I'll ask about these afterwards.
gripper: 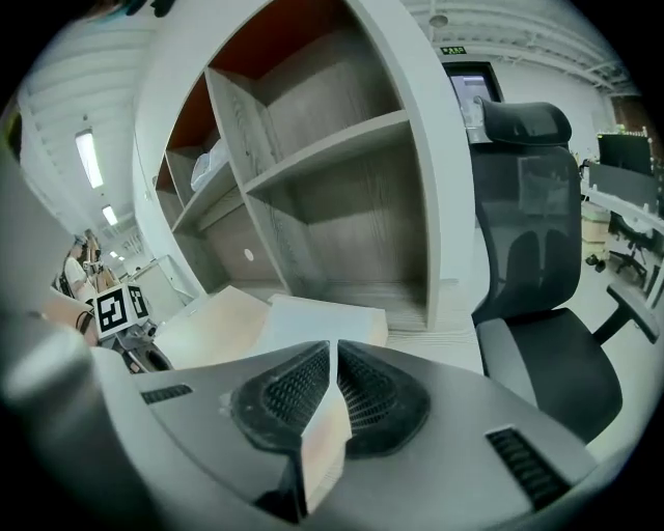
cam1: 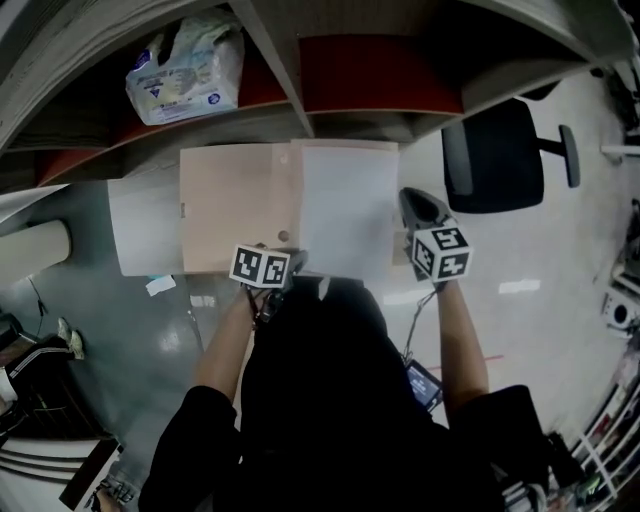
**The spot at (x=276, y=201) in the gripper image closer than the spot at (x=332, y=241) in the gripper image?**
yes

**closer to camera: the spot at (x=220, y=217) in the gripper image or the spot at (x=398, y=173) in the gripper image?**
the spot at (x=398, y=173) in the gripper image

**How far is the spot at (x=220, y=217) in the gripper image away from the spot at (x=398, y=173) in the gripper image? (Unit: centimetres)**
58.0 centimeters

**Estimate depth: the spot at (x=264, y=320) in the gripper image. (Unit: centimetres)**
34.7 centimeters

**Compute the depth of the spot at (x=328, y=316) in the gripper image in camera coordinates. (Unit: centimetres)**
23.1 centimeters

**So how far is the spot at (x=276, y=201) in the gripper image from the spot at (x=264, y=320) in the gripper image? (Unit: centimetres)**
27.1 centimeters

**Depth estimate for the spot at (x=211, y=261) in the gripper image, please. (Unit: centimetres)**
65.9 centimeters

